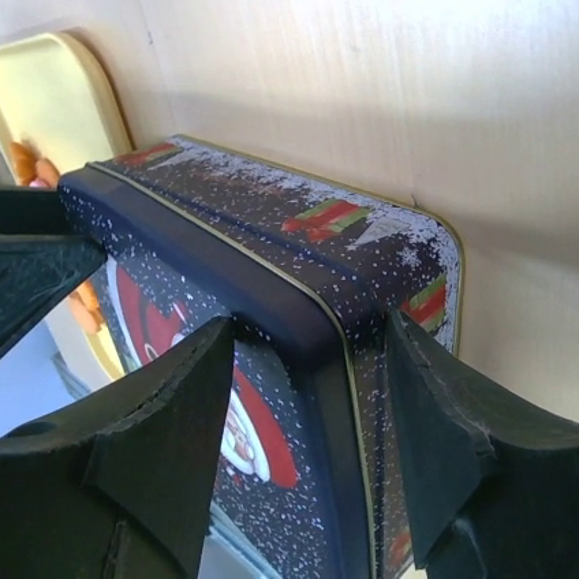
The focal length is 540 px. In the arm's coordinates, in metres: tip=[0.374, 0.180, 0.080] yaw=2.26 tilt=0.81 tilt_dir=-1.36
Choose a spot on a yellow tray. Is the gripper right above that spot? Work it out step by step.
Yellow tray: at (45, 94)
Spot straight below the gripper: (309, 325)
Error right in the picture ≈ -0.257 m
Error up in the picture ≈ 0.016 m
Picture right, in the arm's axes = (cos(yaw), sin(yaw)) = (cos(2.26), sin(2.26)) = (-0.636, 0.772)
Picture up, in the arm's axes = (-sin(yaw), cos(yaw)) = (-0.772, -0.636)
Move = error right * picture right + error up * picture up = -0.257 * (-0.636, 0.772) + 0.016 * (-0.772, -0.636) = (0.151, -0.209) m
Target = tip + move = (0.374, 0.180) + (0.151, -0.209) = (0.525, -0.029) m
Length of the move = sqrt(0.151^2 + (-0.209)^2) = 0.258 m
Lined up (within 0.02 m)? 0.258 >= 0.02, so no
